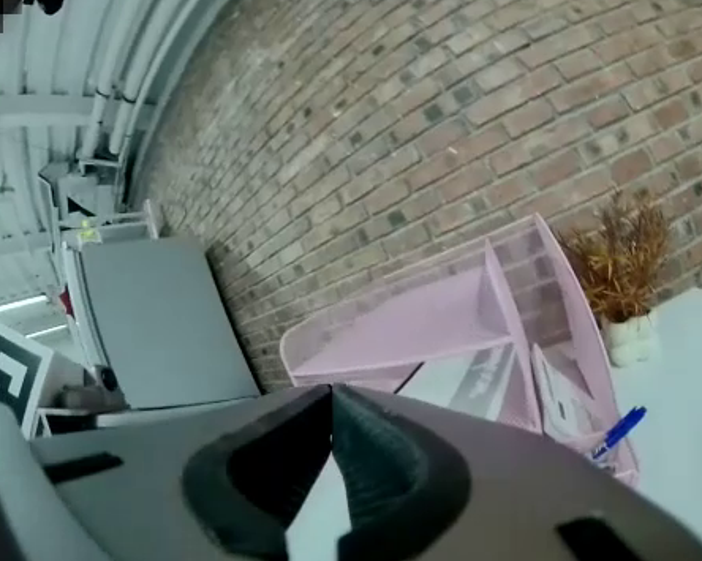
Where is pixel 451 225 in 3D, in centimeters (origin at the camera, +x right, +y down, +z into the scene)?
(22.4, -12.1, 50.4)

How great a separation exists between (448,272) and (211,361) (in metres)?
0.854

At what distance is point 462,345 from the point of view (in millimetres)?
161

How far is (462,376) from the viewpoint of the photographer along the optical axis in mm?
241

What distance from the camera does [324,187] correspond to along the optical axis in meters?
0.633

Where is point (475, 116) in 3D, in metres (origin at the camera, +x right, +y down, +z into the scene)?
(0.271, -0.345, 0.417)

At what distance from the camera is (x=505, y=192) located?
0.433 metres

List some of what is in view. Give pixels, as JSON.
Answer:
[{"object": "pink desk organizer", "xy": [429, 320]}]

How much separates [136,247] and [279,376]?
2.464 feet

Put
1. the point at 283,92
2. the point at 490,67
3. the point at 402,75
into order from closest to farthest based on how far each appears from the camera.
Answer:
the point at 490,67, the point at 402,75, the point at 283,92

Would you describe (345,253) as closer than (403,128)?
No

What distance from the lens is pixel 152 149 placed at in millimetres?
1181

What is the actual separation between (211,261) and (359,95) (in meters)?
0.925

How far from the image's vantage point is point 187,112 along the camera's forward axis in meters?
0.897

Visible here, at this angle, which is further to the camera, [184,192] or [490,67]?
[184,192]

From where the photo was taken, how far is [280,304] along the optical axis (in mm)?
824

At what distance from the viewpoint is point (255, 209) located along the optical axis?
78.5 cm

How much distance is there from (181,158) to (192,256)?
2.042 feet
